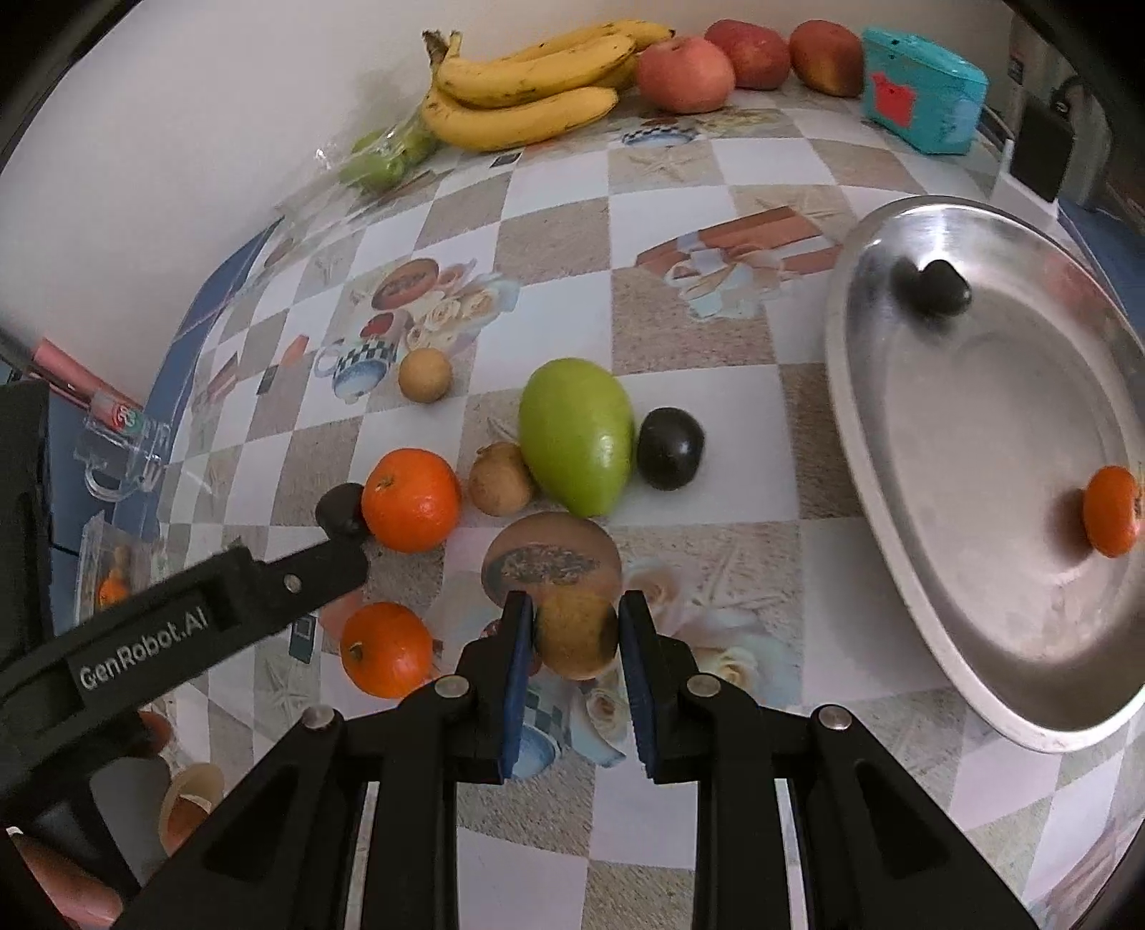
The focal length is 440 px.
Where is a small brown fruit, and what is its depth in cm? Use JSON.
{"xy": [427, 373], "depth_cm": 18.3}
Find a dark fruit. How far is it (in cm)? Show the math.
Pixel: (670, 447)
Opposite edges: (661, 489), (677, 409)
Span in pixels = √((677 - 661)² + (489 - 409)²) = 82 px
Actual span ≈ 2.7 cm
Depth = focal length × actual span / span in pixels = 440 × 2.7 / 82 = 14.5 cm
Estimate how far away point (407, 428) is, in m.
0.20
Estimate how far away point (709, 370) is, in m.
0.16
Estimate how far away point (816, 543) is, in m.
0.13
